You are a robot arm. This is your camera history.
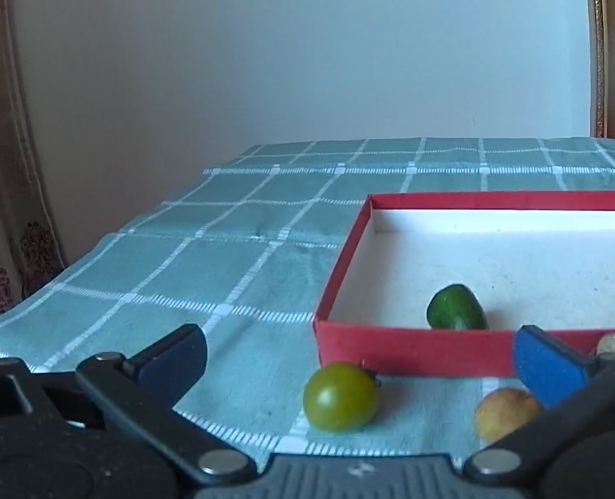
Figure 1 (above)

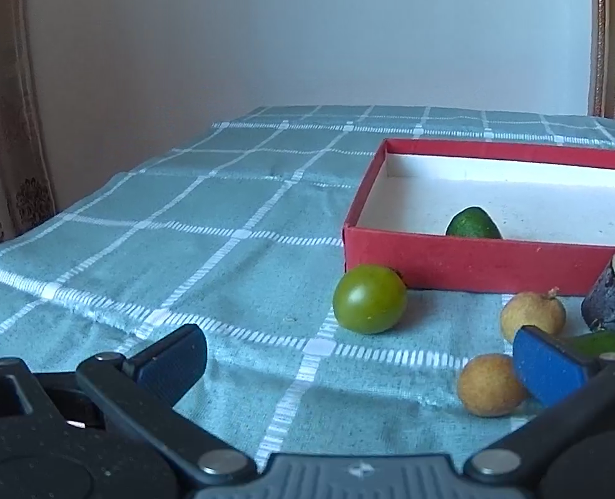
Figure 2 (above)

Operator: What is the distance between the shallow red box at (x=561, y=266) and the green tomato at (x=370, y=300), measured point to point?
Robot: About 10.2 centimeters.
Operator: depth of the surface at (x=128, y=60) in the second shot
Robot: About 88.8 centimeters.
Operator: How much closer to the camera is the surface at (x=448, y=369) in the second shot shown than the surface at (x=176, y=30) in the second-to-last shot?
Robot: 65.2 centimeters.
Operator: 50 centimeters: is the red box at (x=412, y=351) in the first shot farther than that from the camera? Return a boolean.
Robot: False
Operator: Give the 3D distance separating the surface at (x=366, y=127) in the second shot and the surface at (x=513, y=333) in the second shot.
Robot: About 44.3 centimeters.
